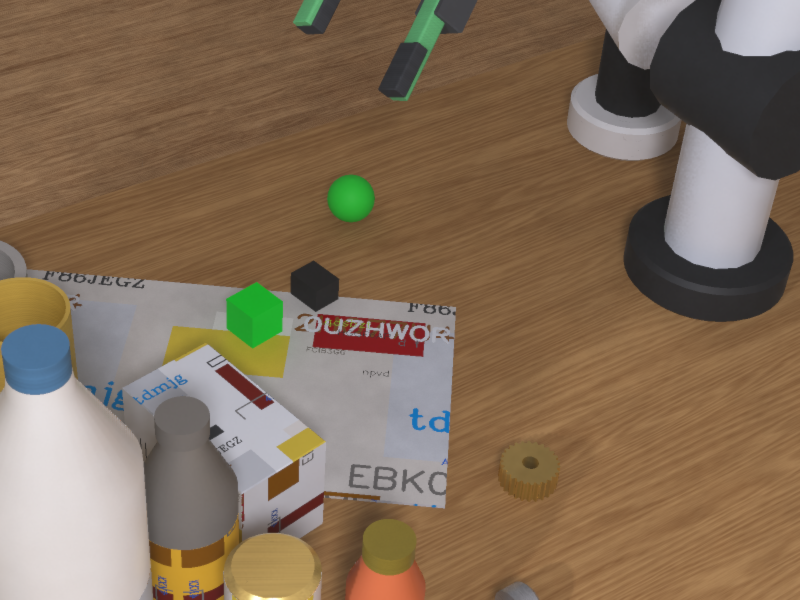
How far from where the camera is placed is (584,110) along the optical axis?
4.468 ft

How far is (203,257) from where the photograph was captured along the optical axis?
1.226 meters

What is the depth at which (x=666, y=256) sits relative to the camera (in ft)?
3.960

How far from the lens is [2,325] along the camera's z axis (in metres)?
1.083

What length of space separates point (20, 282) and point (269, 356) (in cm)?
19.2

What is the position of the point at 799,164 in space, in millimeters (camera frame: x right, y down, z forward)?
(299, -101, 1132)

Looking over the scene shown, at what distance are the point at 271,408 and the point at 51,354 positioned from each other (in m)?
0.318

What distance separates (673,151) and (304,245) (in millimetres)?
367

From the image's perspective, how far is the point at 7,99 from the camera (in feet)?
9.321

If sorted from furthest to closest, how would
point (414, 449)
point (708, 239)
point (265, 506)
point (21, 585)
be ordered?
1. point (708, 239)
2. point (414, 449)
3. point (265, 506)
4. point (21, 585)

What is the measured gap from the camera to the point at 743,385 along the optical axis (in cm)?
114.9

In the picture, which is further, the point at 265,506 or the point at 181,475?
the point at 265,506

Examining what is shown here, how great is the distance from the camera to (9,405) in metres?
0.688

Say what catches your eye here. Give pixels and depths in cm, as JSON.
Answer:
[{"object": "gear", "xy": [529, 471], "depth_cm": 104.3}, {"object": "cube", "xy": [254, 315], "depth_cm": 112.6}]

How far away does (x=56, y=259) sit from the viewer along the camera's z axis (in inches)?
47.73

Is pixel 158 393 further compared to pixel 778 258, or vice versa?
pixel 778 258

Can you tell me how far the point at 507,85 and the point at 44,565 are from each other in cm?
85.5

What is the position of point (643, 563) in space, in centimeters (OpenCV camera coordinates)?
(16.2, 17.6, 100.9)
